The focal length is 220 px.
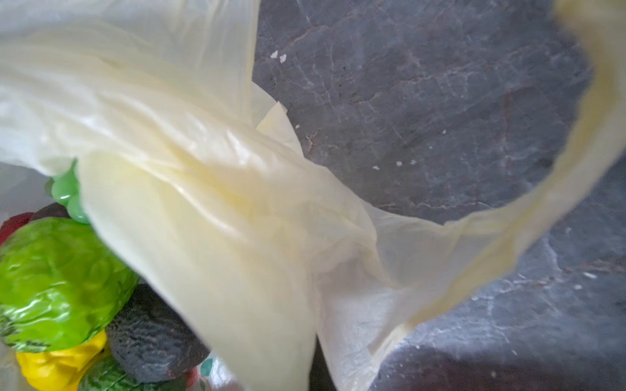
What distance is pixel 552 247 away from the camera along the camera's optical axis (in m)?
0.113

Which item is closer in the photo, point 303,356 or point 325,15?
point 303,356

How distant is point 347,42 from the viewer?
5.57 inches

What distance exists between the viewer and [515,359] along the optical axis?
0.118 metres

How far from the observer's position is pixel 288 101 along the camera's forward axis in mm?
154

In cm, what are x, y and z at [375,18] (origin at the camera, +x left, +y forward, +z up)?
(-4.7, 13.6, 10.3)

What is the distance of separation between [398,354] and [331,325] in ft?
0.143

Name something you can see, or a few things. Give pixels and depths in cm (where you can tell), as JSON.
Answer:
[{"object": "loop handle", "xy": [542, 203]}, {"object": "bumpy green fruit", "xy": [57, 281], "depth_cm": 11.2}]

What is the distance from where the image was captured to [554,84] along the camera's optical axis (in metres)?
0.111

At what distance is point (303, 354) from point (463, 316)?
111mm

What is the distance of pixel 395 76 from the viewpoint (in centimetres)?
13.3

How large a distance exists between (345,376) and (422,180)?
0.409 feet

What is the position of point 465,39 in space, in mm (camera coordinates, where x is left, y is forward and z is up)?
(-93, 122, 82)

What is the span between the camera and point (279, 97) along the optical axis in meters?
0.156

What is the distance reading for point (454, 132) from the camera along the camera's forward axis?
12.5cm

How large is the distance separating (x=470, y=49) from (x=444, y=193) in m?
0.076

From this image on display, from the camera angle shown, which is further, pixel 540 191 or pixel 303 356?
pixel 540 191

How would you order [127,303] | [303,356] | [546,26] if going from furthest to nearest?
1. [127,303]
2. [546,26]
3. [303,356]
